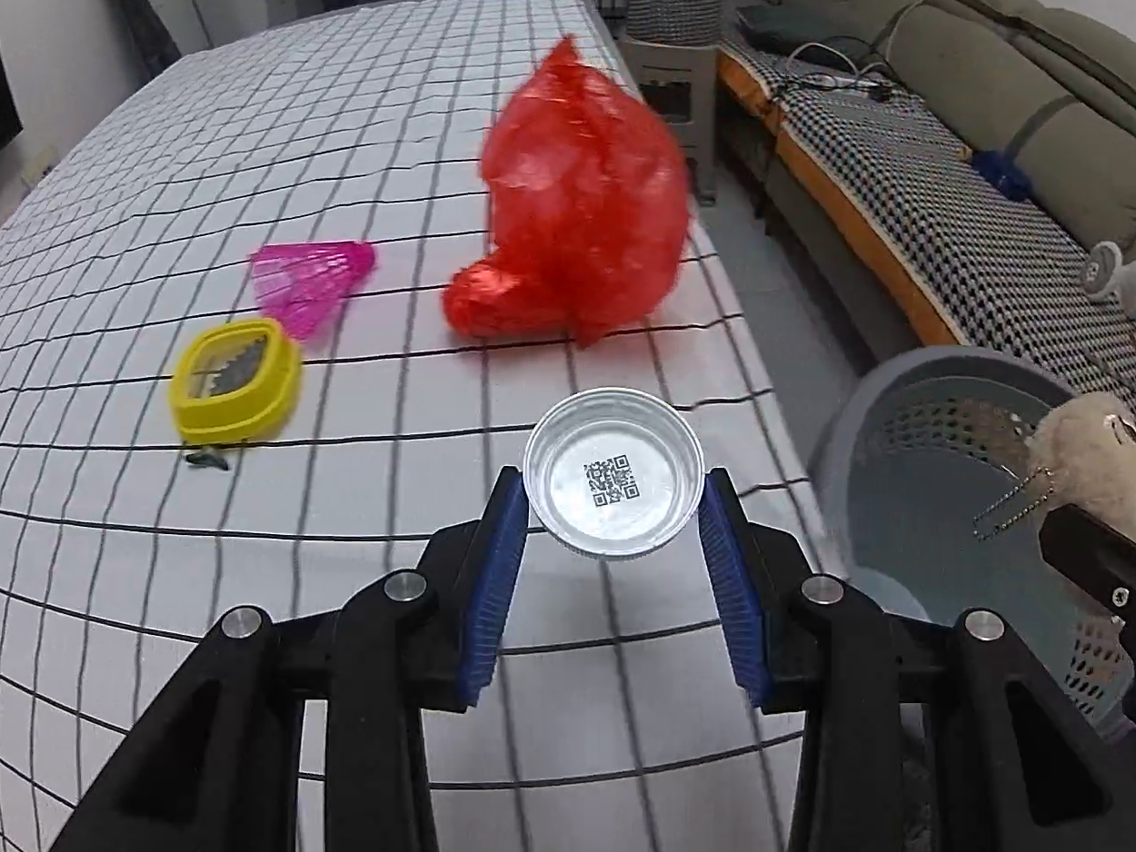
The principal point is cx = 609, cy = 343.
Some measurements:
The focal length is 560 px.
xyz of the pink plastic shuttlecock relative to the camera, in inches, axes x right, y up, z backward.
(-5.9, 1.2, -9.3)
